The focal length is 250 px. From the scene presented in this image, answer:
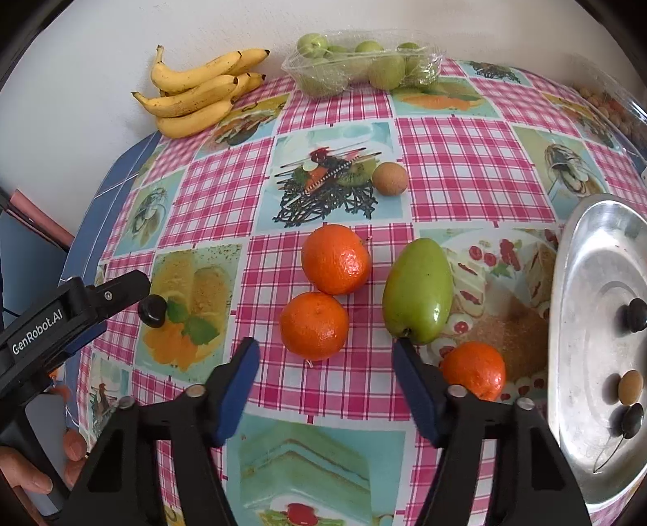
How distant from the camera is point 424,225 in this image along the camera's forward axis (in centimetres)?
15.8

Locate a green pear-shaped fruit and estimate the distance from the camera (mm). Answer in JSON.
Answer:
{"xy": [419, 288], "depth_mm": 111}

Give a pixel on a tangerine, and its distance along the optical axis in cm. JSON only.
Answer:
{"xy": [314, 325], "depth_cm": 12.1}

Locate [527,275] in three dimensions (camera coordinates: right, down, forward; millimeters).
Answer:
(134, 6, 124)

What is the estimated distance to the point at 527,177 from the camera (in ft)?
0.494

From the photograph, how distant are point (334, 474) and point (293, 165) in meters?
0.240

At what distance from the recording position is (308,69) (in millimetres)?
209

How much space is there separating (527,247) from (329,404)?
0.548 feet

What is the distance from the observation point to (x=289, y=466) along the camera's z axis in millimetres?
114

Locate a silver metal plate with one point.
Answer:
(586, 323)

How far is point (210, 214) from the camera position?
0.728ft

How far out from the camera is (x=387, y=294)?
118 mm

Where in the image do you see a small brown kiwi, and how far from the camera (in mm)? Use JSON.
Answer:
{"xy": [390, 178], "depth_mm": 161}

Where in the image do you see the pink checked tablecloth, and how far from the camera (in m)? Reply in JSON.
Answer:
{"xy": [468, 159], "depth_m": 0.171}

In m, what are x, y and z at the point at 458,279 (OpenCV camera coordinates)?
(0.083, 0.009, 0.138)

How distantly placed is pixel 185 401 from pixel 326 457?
0.317ft

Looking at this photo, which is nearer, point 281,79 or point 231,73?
point 231,73

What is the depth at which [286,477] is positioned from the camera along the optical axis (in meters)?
0.111

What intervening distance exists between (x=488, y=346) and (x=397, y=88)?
282 millimetres

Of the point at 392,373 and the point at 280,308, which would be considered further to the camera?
the point at 280,308

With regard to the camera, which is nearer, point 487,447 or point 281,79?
point 487,447

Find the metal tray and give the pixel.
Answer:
[578,364]

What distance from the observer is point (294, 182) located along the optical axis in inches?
8.17
